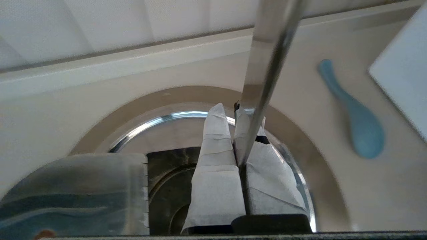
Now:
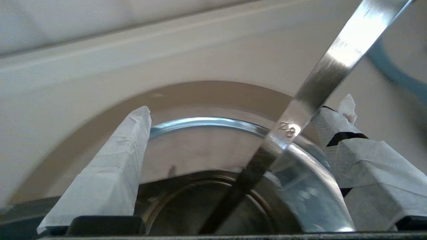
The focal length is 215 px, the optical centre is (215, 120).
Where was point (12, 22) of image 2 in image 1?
[72, 39]
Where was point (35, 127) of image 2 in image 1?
[80, 110]
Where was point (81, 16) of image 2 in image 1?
[116, 36]
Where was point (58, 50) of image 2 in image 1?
[99, 58]
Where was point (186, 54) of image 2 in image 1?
[188, 66]
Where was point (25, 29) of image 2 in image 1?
[78, 43]
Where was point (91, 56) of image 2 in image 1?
[121, 64]
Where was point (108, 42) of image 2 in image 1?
[134, 55]
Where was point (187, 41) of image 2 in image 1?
[189, 57]
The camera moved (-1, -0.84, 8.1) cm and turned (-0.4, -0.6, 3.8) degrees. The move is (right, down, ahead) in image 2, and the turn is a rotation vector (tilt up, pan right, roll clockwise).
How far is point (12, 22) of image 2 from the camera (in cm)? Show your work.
In image 1: (72, 39)
Lens distortion: small
With the camera's turn undone = (72, 39) rotated by (0.4, 0.6, -3.8) degrees = (70, 47)
Shift in x = 70 - 12 = 58 px
Pixels from centre = 70 - 215 = -145 px
Depth = (focal length × move right - pixels from centre × move ahead) / shift = (215 × (-1) - (-145) × 8.1) / 58 = (-215 - (-1174.5)) / 58 = 959.5 / 58 = 16.5 cm
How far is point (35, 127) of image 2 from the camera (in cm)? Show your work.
In image 1: (80, 110)
Lens distortion: small
With the camera's turn undone = (80, 110) rotated by (0.4, 0.6, -3.8) degrees = (83, 117)
Shift in x = 83 - 35 = 48 px
Pixels from centre = 83 - 215 = -132 px
Depth = (focal length × move right - pixels from centre × move ahead) / shift = (215 × (-1) - (-132) × 8.1) / 48 = (-215 - (-1069.2)) / 48 = 854.2 / 48 = 17.8 cm
